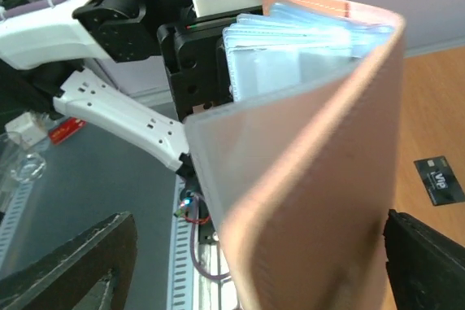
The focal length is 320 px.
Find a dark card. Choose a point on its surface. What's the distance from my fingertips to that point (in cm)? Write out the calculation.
Where the fingertips would meet: at (259, 229), depth ≈ 9.5 cm
Dark card: at (441, 184), depth ≈ 52.0 cm
Forward = object depth - fingertip depth = 52.0 - 9.5 = 42.5 cm
Right of the fingertips ≈ 30.1 cm
Down from the fingertips ≈ 7.7 cm
Straight-line distance = sqrt(forward^2 + right^2 + down^2) = sqrt(42.5^2 + 30.1^2 + 7.7^2) = 52.6 cm
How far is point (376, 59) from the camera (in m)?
0.079
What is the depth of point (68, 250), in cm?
6.9
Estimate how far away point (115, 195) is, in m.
0.635
